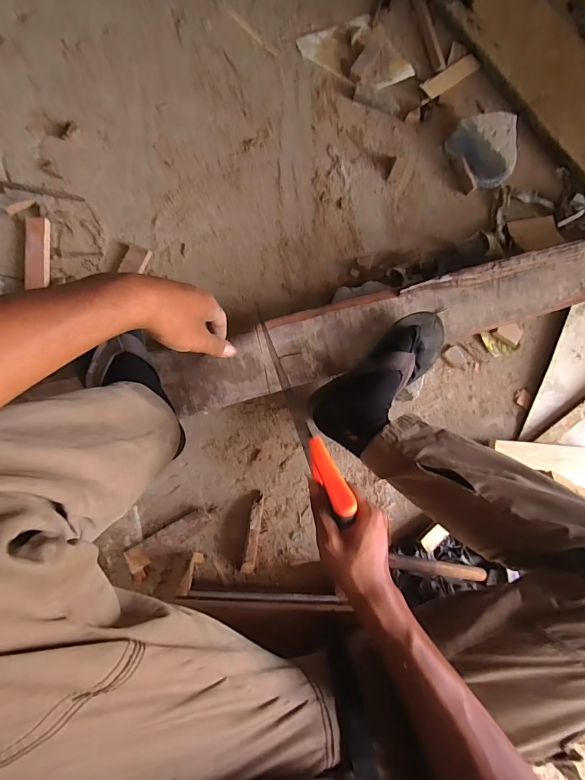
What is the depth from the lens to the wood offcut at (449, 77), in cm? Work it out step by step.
Opposite edges: (424, 94), (476, 60)
Actual size across the line of sight ≈ 14.0 cm
Size in pixels = √((476 - 424)² + (94 - 60)²) = 62 px
Focal length ≈ 390 px
Distance = focal length · actual size / size in pixels = 390 · 14.0 / 62 = 88.1 cm
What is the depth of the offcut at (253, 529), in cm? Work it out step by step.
Opposite edges: (261, 493), (247, 575)
Actual size across the line of sight ≈ 14.9 cm
Size in pixels = √((261 - 247)² + (575 - 493)²) = 83 px
Distance = focal length · actual size / size in pixels = 390 · 14.9 / 83 = 70.0 cm
